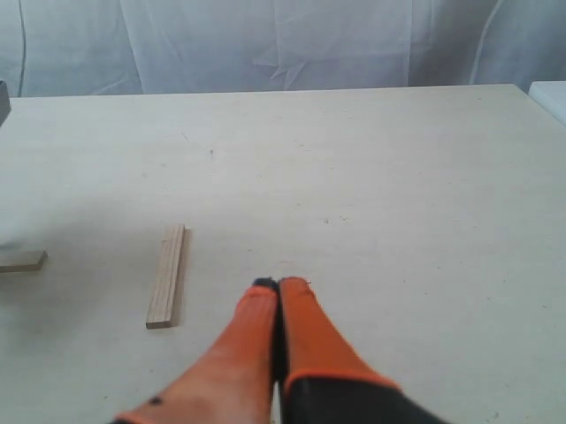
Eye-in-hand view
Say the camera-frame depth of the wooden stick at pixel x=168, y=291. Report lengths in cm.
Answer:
~33.5 centimeters
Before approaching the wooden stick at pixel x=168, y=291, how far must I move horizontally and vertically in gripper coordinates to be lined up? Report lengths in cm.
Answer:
left 8.4 centimeters; down 11.4 centimeters
